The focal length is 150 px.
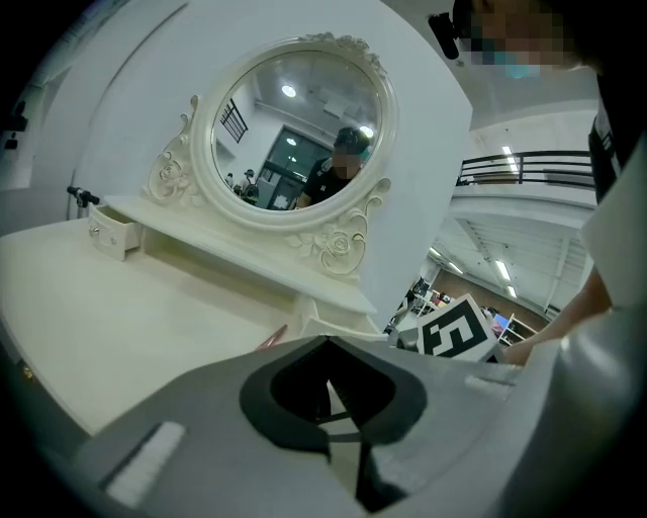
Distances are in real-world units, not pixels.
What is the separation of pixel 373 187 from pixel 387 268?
0.292 metres

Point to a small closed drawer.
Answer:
[113,235]

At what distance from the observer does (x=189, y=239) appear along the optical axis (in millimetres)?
230

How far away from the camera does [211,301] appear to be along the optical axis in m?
0.241

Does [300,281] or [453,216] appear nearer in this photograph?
[300,281]

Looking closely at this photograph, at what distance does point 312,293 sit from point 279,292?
13.6cm

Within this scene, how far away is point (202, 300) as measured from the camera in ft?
0.753

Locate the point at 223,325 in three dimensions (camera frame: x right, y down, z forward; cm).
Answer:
(-16.5, 10.6, 21.2)

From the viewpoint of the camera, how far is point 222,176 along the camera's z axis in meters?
0.330

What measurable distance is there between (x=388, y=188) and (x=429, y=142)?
0.333 meters

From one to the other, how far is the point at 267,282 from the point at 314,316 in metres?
0.185

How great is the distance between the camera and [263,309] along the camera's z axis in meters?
0.304

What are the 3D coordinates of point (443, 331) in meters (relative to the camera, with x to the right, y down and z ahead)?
(0.107, 0.064, 0.111)

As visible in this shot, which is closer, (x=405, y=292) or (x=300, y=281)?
(x=300, y=281)

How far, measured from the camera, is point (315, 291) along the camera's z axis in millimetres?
293

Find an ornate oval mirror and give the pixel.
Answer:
[298, 121]

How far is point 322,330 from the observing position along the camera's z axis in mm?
228

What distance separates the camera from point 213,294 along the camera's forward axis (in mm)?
261

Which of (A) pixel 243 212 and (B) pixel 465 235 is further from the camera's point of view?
(B) pixel 465 235
